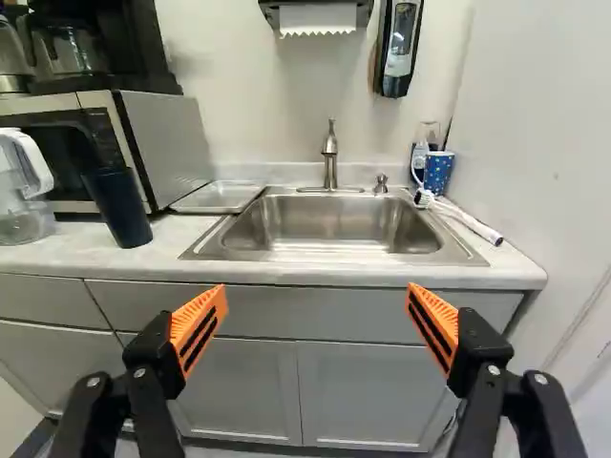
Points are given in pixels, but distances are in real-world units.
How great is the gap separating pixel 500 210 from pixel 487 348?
57.1 centimetres

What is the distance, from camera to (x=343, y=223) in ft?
2.839

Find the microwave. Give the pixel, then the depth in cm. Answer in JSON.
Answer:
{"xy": [177, 134], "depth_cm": 68.7}

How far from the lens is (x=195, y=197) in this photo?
2.546 ft

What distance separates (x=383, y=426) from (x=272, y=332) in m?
0.507

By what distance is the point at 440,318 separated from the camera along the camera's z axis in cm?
13.4

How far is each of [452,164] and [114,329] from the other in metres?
1.079

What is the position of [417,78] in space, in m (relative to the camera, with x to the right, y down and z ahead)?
(0.357, -0.549, 0.768)

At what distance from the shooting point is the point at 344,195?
83.7 centimetres

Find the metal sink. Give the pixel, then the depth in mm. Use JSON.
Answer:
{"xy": [333, 230], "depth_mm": 876}

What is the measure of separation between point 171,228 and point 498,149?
0.850 meters

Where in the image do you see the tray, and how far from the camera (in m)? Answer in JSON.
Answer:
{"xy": [221, 197], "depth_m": 0.828}

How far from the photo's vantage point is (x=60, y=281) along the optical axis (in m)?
0.477

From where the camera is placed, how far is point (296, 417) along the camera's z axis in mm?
695

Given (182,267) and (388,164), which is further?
(388,164)

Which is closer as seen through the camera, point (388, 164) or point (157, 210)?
point (157, 210)

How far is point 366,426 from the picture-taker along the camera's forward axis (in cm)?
69.9

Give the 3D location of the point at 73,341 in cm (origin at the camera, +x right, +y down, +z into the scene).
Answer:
(-62.6, 26.8, 57.4)

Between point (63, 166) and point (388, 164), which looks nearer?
point (63, 166)

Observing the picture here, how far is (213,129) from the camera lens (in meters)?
0.890
